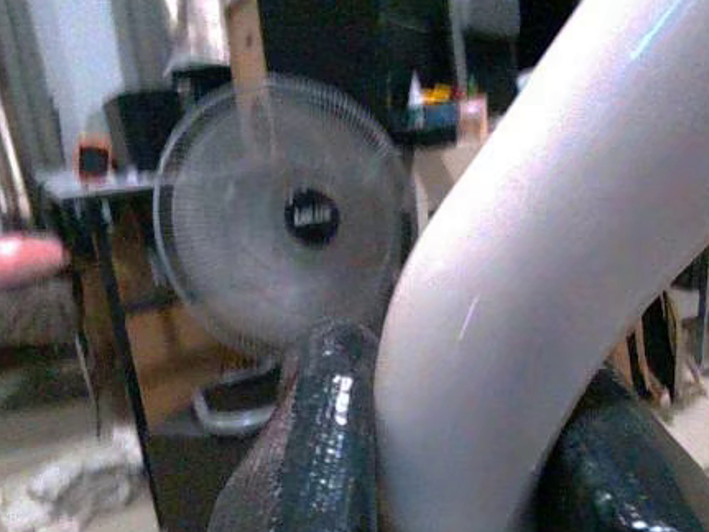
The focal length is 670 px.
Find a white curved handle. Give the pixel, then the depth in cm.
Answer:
(602, 201), 5.8 cm

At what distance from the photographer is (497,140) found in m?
0.066

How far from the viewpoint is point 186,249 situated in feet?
3.088

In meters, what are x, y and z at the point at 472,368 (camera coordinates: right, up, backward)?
(0.011, -0.010, -0.062)

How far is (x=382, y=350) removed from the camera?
7.1cm

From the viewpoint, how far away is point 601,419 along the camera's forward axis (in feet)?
0.216

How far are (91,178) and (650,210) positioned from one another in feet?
4.200

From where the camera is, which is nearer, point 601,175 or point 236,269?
point 601,175

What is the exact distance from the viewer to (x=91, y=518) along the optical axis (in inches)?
50.05

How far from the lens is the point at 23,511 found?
4.238ft

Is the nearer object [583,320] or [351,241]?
[583,320]

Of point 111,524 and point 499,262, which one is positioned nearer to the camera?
point 499,262

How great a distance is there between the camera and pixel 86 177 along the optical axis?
1227 millimetres

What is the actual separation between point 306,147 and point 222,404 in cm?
41.2

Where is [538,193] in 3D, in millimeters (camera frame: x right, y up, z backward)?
(17, 7, -60)

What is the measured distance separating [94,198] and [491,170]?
1.110m

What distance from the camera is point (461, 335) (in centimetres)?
6.2

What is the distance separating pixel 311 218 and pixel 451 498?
0.921 meters
